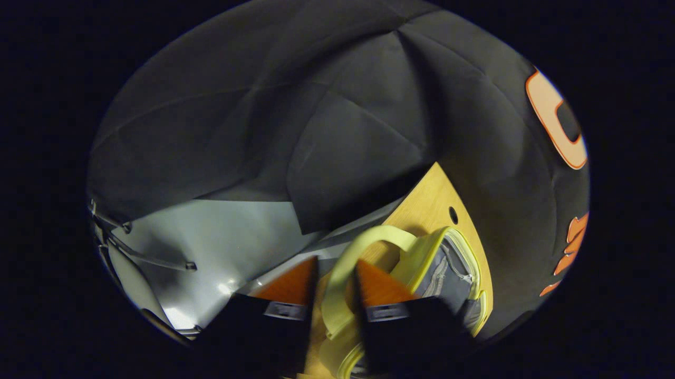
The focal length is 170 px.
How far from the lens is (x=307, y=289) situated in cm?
9.3

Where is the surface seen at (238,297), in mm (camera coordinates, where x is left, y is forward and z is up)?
(58, 68, -71)

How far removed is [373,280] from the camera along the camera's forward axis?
0.107 m

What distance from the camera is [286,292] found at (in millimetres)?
86

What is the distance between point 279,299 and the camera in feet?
0.254

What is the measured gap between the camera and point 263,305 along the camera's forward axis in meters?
0.067

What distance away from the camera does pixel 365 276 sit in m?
0.116

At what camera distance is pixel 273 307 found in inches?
2.65

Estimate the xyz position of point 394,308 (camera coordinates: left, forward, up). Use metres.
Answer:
(-0.032, 0.068, -0.073)

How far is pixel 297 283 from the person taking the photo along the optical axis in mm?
100

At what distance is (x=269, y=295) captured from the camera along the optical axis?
0.079m
